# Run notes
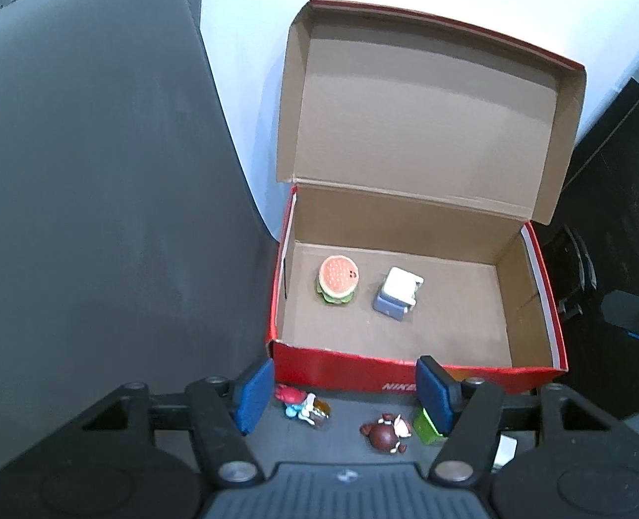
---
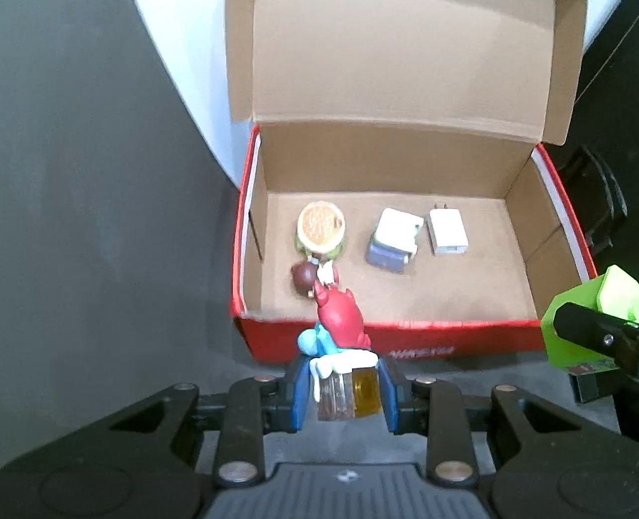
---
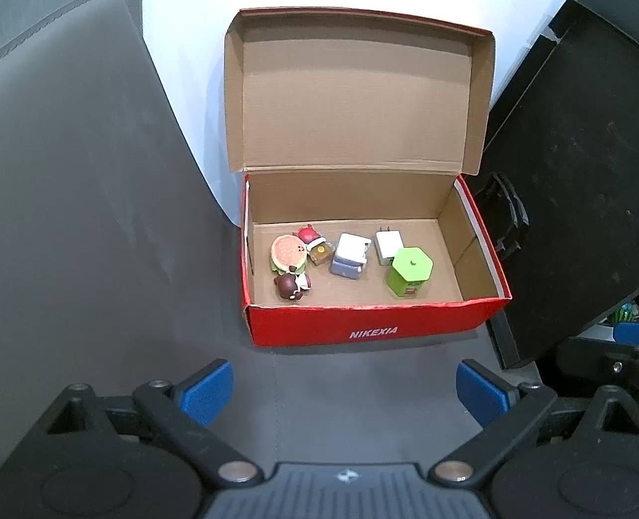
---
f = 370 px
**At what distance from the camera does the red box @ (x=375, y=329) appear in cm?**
about 44.6 cm

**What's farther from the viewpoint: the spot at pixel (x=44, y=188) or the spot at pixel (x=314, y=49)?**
the spot at pixel (x=314, y=49)

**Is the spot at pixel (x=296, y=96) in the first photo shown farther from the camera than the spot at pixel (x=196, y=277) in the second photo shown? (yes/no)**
yes

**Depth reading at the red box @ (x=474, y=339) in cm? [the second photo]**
about 28.8 cm

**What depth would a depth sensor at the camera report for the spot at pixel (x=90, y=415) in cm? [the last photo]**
about 7.6 cm

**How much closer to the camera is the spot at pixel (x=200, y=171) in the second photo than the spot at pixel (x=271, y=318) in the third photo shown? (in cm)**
5.4 cm

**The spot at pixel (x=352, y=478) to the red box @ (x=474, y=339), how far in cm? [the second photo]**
about 26.1 cm

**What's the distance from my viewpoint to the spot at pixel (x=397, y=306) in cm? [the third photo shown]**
about 39.9 cm

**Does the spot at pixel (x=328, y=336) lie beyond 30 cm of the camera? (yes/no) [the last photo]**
yes

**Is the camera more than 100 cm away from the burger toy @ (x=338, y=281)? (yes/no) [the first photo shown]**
no

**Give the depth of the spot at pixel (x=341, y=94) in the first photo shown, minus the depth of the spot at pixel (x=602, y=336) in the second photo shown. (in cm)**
26.8 cm

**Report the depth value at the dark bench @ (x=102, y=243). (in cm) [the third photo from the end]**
about 19.6 cm

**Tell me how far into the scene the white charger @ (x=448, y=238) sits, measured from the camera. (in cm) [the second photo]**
about 39.7 cm

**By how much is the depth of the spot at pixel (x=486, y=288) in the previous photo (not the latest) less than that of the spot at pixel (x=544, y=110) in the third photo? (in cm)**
6.4 cm

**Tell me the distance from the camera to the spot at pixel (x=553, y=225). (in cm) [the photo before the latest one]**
about 34.6 cm

